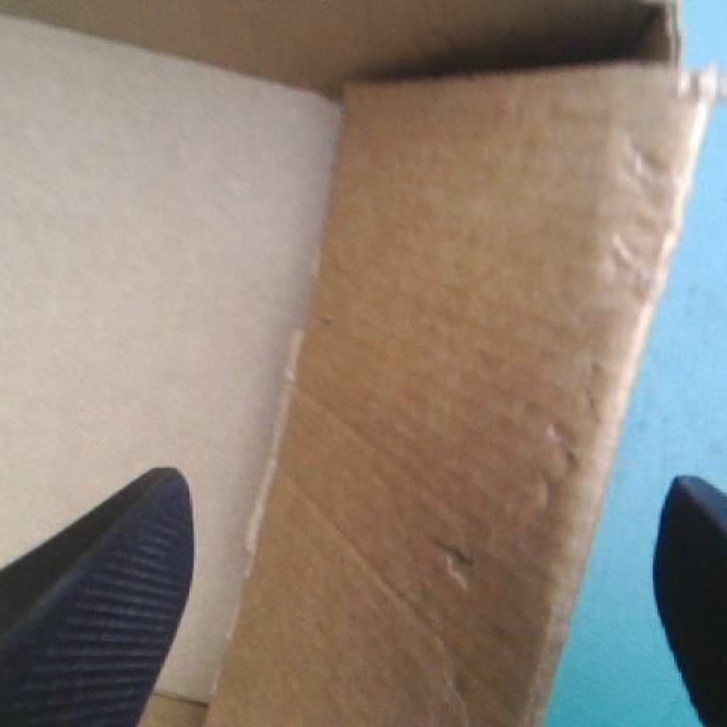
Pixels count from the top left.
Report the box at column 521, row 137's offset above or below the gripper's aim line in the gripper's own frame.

up: 5.9 cm

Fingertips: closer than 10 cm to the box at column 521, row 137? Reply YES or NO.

YES

